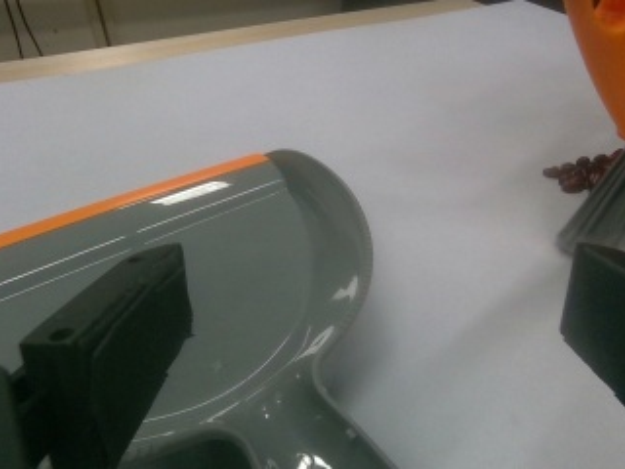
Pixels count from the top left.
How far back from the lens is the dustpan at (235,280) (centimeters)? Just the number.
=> 18.9
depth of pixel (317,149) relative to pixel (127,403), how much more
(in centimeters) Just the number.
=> 20.4
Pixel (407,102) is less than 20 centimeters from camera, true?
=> No
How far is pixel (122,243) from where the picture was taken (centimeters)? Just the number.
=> 19.9
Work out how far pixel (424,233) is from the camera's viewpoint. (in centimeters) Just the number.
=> 21.9
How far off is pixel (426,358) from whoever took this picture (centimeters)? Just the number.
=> 16.6
